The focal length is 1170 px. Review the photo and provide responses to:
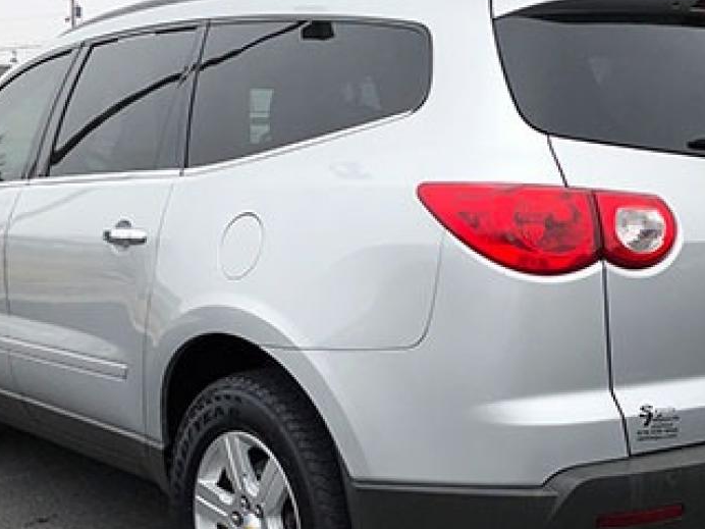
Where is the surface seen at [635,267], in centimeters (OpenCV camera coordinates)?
(61, 1, 250)

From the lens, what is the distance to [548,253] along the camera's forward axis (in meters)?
2.47

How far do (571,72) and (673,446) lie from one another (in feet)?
2.95

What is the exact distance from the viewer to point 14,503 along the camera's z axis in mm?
4685

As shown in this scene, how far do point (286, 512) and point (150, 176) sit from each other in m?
1.15

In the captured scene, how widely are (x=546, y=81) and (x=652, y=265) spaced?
1.67 feet

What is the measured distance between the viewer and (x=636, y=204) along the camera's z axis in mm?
2519

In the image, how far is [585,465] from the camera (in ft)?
8.04

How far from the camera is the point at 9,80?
15.5 feet

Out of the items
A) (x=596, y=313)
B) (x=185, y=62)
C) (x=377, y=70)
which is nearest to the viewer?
(x=596, y=313)

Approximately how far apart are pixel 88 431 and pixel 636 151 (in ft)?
6.96

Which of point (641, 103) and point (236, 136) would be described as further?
point (236, 136)

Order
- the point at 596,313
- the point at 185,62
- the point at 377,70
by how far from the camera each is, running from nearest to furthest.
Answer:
the point at 596,313 → the point at 377,70 → the point at 185,62

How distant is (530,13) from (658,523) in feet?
4.08

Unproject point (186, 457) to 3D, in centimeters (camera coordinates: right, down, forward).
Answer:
(-46, 53, 324)

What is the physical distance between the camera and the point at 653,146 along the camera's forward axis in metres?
2.64

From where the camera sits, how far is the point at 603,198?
2.50 meters

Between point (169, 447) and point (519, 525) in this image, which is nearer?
point (519, 525)

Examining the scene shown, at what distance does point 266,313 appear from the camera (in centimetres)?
290

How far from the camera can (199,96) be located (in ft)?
11.6

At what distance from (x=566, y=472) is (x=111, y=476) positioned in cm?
300

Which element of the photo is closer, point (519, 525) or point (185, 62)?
point (519, 525)

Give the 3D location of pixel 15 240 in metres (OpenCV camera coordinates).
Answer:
(-1.17, -0.08, 4.17)
